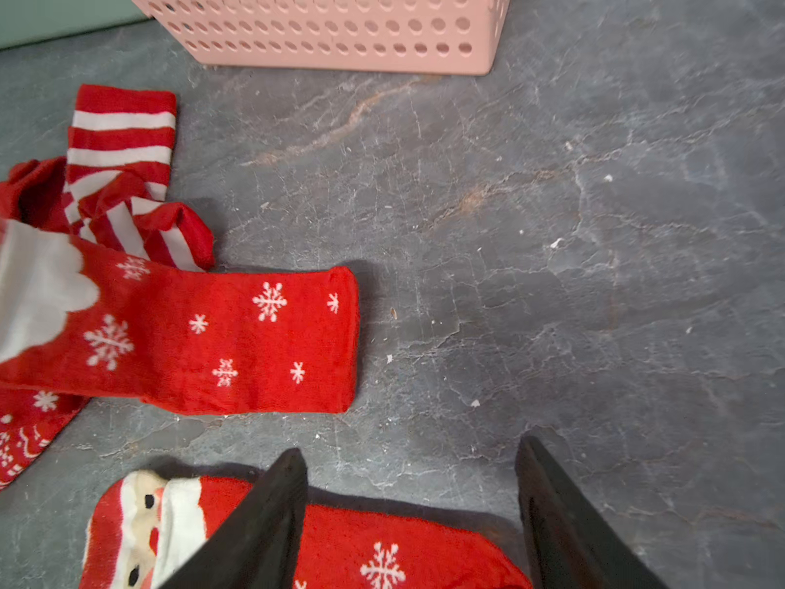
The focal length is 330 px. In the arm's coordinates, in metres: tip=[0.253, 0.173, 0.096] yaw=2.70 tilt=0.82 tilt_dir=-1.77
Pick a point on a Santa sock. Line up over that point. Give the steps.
Santa sock: at (91, 322)
Going straight down, the gripper lands at: (449, 443)
Error right in the picture ≈ -0.187 m
Error up in the picture ≈ 0.056 m
Picture right, in the arm's axes = (cos(yaw), sin(yaw)) = (cos(2.70), sin(2.70)) = (-0.904, 0.427)
Picture up, in the arm's axes = (-sin(yaw), cos(yaw)) = (-0.427, -0.904)
Move = error right × picture right + error up × picture up = -0.187 × (-0.904, 0.427) + 0.056 × (-0.427, -0.904) = (0.145, -0.130) m
Target = tip + move = (0.253, 0.173) + (0.145, -0.130) = (0.398, 0.043) m
Length of the move = √(0.145² + (-0.130)²) = 0.195 m
Lined up already (within 0.02 m)? 0.195 ≥ 0.02, so no
